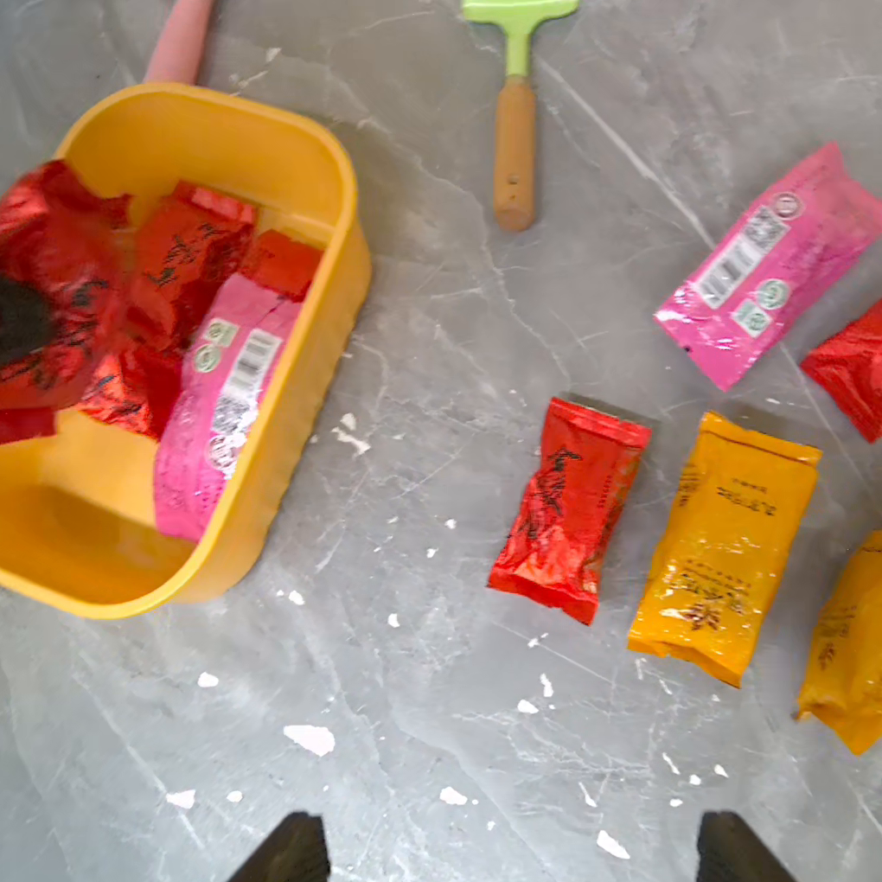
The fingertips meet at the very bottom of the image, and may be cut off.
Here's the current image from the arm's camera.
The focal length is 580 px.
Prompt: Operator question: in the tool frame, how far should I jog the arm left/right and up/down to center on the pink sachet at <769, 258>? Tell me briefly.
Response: It's 13.1 cm to the right and 6.3 cm up.

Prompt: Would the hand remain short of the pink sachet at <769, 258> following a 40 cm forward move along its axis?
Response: No.

